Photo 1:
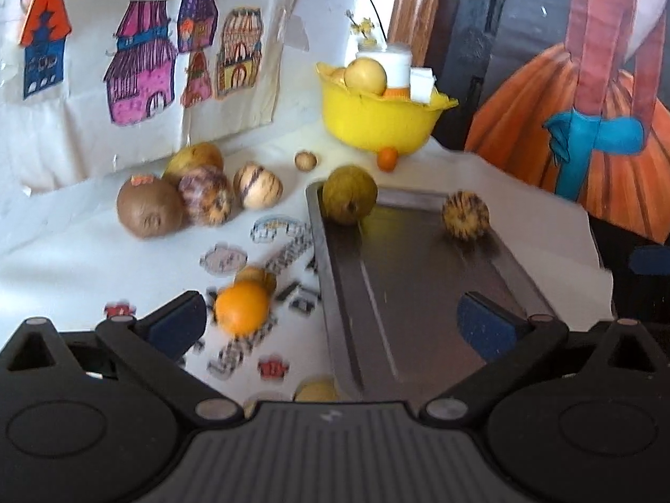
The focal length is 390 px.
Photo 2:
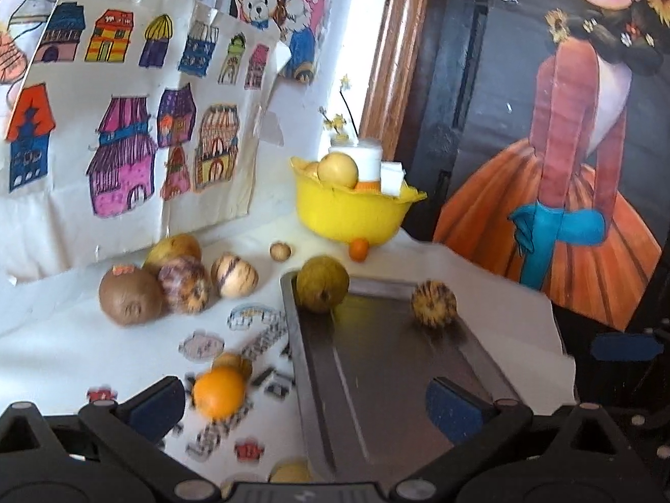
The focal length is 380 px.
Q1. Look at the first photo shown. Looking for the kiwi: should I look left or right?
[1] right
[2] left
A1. 2

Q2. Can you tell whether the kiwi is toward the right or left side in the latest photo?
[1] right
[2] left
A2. 2

